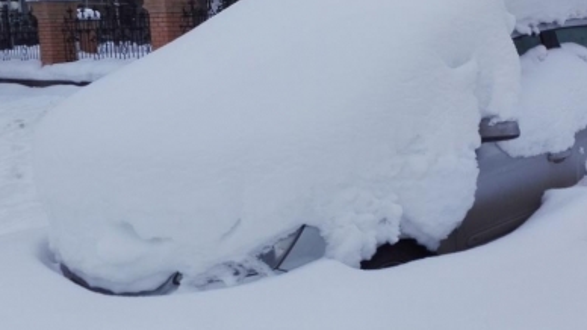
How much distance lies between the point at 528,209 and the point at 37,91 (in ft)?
40.6

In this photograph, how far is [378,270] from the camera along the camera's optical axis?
8.79 ft

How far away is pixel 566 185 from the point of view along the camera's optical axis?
11.1 feet

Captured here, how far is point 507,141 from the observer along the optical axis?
314cm

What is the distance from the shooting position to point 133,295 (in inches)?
112

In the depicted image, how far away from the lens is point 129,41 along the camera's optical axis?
14233 millimetres

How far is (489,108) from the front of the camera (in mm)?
3013

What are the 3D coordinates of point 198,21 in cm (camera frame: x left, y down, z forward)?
(147, -224, 1274)

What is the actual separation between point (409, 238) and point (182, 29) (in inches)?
411

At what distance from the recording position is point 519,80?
3.13 m

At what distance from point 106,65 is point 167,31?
1.57 m

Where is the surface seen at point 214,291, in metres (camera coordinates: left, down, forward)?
(0.26, 0.41, 2.62)

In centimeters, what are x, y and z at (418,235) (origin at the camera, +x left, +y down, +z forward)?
(-46, 26, 287)

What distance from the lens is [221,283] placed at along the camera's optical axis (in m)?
2.73

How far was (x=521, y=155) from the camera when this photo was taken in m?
3.17
